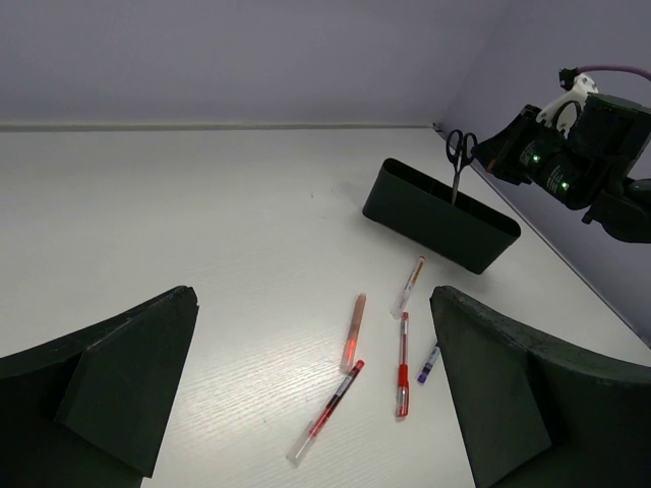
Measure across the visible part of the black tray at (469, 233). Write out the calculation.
Real size ≈ 22.6 cm
Opposite edges: (374, 184), (502, 250)
Size in pixels = √((502 - 374)² + (250 - 184)²) = 144 px
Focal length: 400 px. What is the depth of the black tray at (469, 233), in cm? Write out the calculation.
Depth = focal length · real size / size in pixels = 400 · 22.6 / 144 = 62.8 cm
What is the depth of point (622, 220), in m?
0.411
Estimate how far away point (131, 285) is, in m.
0.457
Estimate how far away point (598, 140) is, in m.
0.409
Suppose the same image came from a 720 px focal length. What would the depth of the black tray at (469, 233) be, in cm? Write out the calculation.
Depth = focal length · real size / size in pixels = 720 · 22.6 / 144 = 113.0 cm
